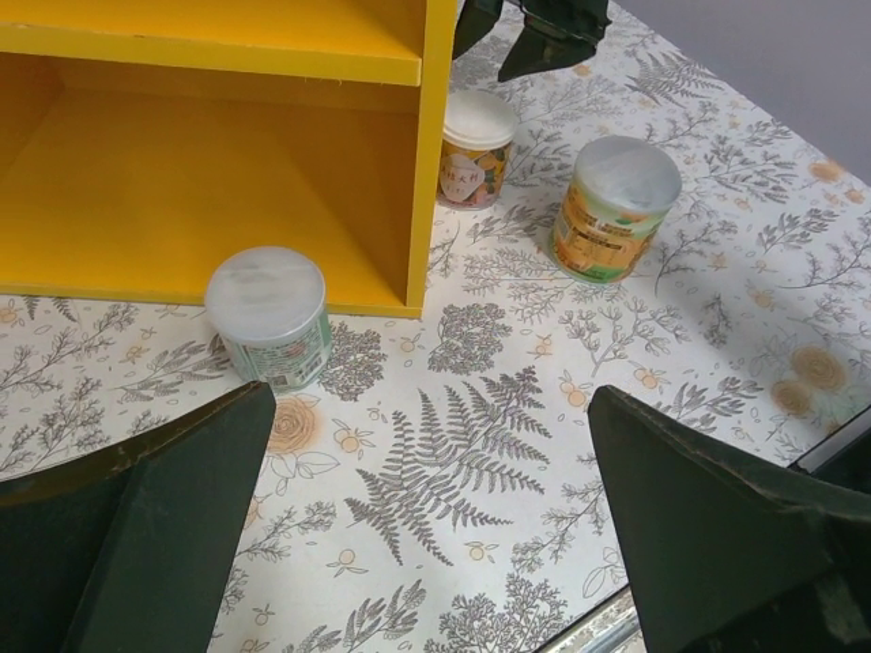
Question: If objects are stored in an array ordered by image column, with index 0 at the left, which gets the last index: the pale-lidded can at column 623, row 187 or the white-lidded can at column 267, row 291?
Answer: the pale-lidded can

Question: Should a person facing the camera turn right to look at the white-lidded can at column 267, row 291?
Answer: yes

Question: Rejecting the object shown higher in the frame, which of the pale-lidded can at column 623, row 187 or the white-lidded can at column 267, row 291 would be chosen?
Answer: the white-lidded can

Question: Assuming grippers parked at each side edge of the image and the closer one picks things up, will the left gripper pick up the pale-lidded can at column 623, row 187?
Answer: no

